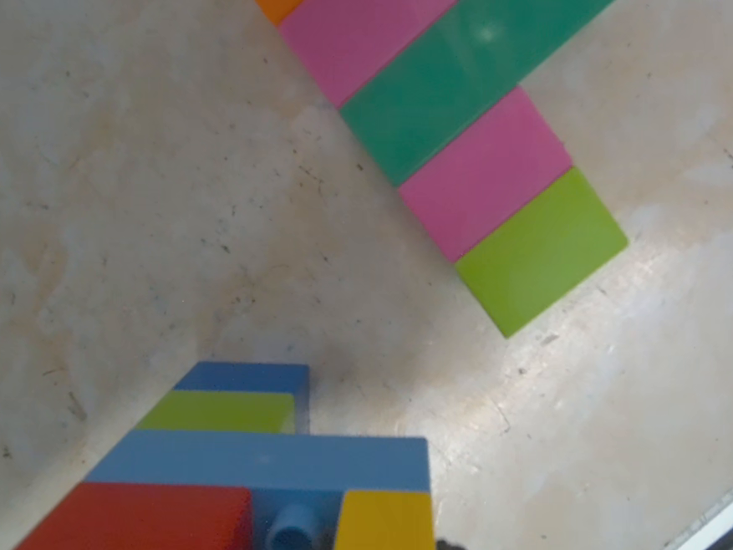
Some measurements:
Operator: distance from camera to the spot at pixel (436, 53) in centimetres?
Robot: about 11 centimeters
Operator: Does the spot at pixel (551, 292) appear closer to the camera than the spot at pixel (283, 173) in this picture? Yes or no?
Robot: yes
Operator: Determine the distance from the spot at pixel (311, 164) to the spot at pixel (436, 53). I need it in centimetres.
Robot: about 5 centimeters
Operator: how far away is the spot at pixel (121, 413) from the spot at pixel (553, 197)
I need it in centimetres.
Robot: about 13 centimeters
Operator: What's the depth of the spot at pixel (439, 230) in this frame in centimetres?
Robot: about 11 centimeters
Operator: How far are the spot at pixel (439, 230) and the spot at pixel (551, 292) from each other in centimetres?
Robot: about 3 centimeters
